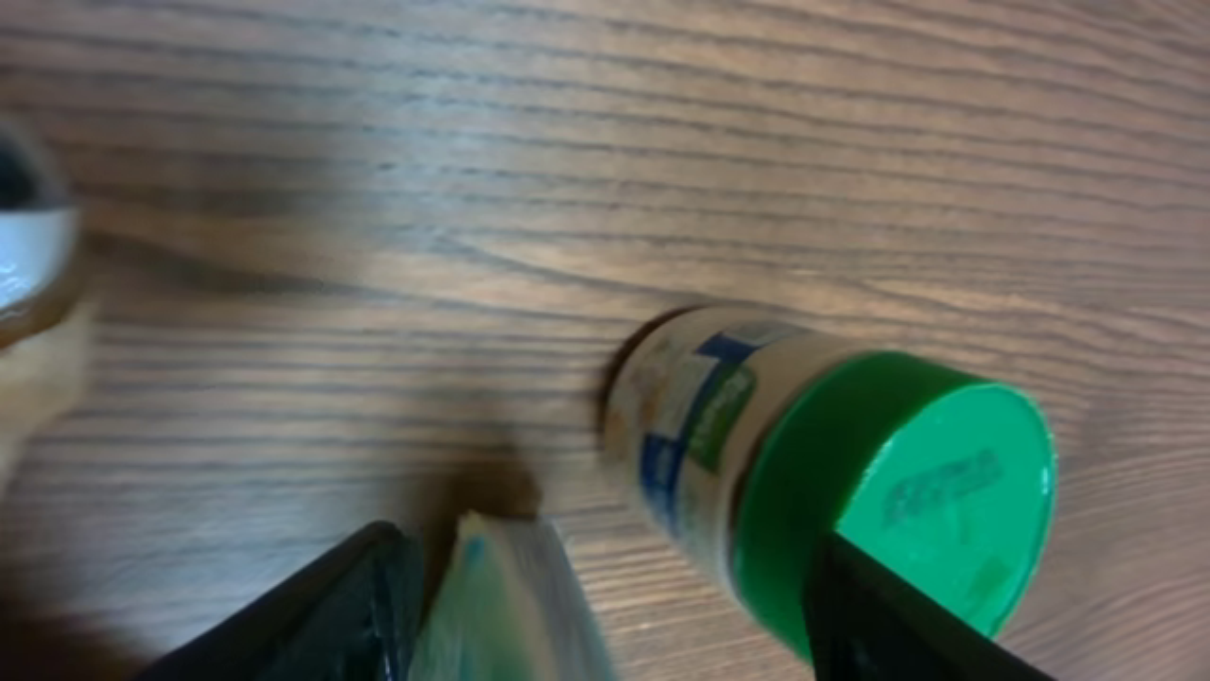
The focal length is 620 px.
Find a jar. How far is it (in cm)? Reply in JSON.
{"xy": [791, 434], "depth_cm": 11.3}
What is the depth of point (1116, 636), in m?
0.36
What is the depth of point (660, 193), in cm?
16.7
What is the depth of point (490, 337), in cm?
15.4
